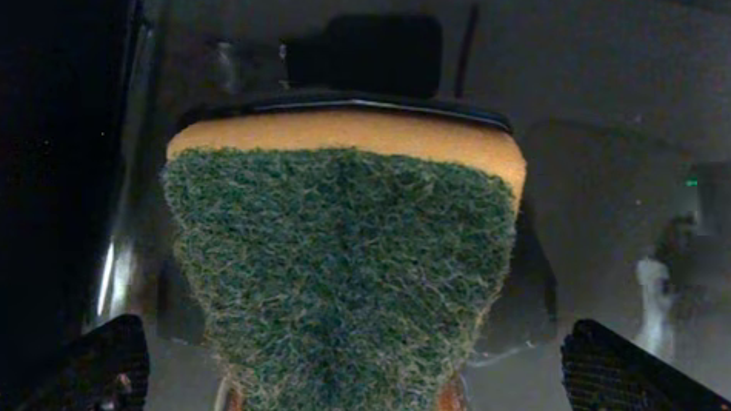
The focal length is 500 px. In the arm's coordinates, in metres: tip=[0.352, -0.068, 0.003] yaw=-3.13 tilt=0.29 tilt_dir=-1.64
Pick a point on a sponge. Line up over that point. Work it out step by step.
Sponge: at (343, 245)
Going straight down, the gripper lands at: (348, 346)
Error right in the image ≈ -0.002 m
Error up in the image ≈ 0.024 m
Image right, in the arm's axes = (cos(yaw), sin(yaw)) = (cos(-3.13), sin(-3.13)) = (-1.000, -0.012)
Image up, in the arm's axes = (-sin(yaw), cos(yaw)) = (0.012, -1.000)
Move = error right * image right + error up * image up = -0.002 * (-1.000, -0.012) + 0.024 * (0.012, -1.000) = (0.002, -0.024) m
Goal = tip + move = (0.352, -0.068) + (0.002, -0.024) = (0.354, -0.092) m
Distance to move = sqrt(0.002^2 + (-0.024)^2) = 0.024 m
Already lined up (within 0.02 m)? 0.024 >= 0.02, so no
